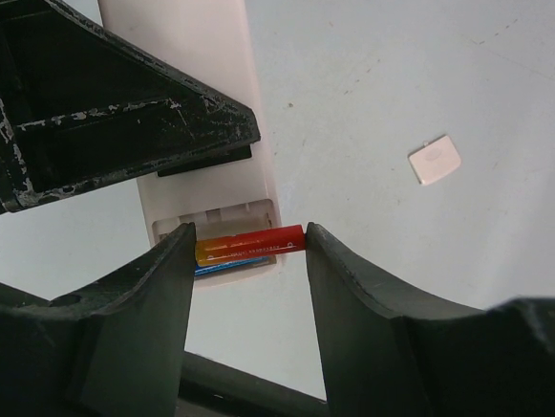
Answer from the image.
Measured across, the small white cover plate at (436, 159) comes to 5.1 cm.
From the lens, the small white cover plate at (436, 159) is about 37.3 cm away.
